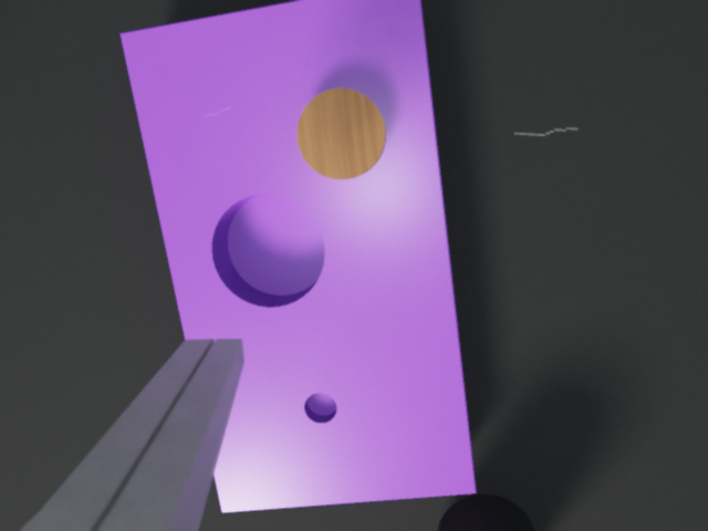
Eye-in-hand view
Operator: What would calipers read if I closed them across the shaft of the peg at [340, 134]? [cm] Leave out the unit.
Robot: 3.1
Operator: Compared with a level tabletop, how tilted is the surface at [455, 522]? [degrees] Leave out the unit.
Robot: 88
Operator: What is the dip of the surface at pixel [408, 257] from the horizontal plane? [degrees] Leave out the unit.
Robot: 0
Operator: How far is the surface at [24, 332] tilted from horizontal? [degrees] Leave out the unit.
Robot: 0
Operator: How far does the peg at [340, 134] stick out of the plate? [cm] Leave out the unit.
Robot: 0.9
